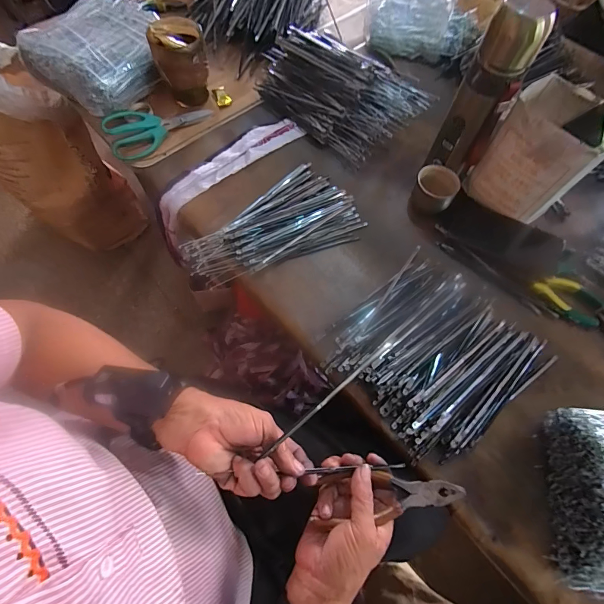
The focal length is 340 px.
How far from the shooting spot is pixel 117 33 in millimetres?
610

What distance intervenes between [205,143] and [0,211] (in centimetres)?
126.3

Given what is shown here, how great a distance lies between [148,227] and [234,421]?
115.3 cm

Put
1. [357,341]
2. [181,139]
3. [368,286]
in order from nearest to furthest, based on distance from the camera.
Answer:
[357,341] → [368,286] → [181,139]

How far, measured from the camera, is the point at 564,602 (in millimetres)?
365

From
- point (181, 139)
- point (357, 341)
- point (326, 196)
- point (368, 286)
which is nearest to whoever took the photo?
point (357, 341)

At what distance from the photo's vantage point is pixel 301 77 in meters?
0.617

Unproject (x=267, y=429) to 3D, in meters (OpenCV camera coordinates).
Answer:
(-0.031, 0.117, 0.314)

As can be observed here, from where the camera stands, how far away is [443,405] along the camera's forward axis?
405 mm

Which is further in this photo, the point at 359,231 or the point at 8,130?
the point at 8,130

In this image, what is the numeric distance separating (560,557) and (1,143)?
4.323 feet

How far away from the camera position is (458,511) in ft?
1.293

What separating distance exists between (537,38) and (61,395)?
0.595m

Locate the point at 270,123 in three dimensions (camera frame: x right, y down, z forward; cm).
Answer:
(-5.7, -32.3, 62.2)

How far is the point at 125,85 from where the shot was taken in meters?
0.589

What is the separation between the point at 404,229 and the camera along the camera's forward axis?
1.773 feet

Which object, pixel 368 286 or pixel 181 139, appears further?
pixel 181 139

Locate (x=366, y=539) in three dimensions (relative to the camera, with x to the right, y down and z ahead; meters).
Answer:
(0.056, 0.207, 0.300)

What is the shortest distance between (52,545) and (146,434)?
0.108m

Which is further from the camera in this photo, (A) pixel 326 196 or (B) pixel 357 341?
(A) pixel 326 196

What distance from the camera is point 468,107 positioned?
0.448 meters

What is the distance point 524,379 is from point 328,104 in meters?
0.524

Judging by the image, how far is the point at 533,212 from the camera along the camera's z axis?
50.5 cm
